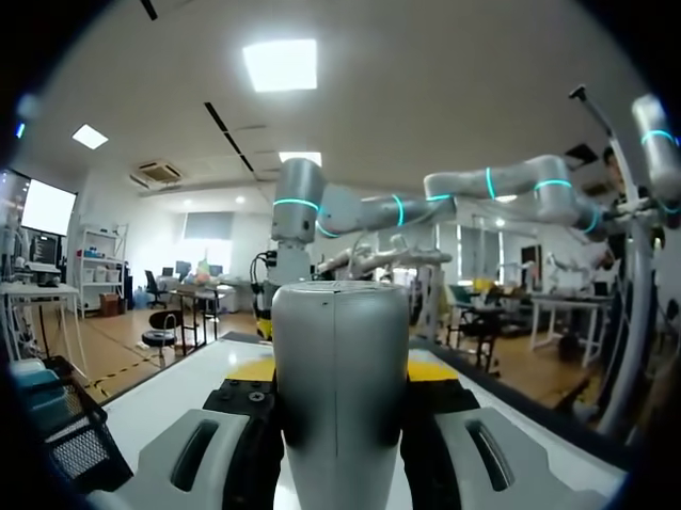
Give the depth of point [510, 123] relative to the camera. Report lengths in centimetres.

Point [510, 123] sits about 162.1 cm away.

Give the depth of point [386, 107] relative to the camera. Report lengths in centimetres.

Point [386, 107] sits about 190.1 cm away.

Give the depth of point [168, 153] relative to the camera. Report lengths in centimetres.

Point [168, 153] sits about 236.2 cm away.

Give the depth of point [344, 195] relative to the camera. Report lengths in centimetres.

Point [344, 195] sits about 51.2 cm away.

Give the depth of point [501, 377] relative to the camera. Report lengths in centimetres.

Point [501, 377] sits about 158.6 cm away.

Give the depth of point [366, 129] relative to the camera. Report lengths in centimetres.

Point [366, 129] sits about 233.6 cm away.

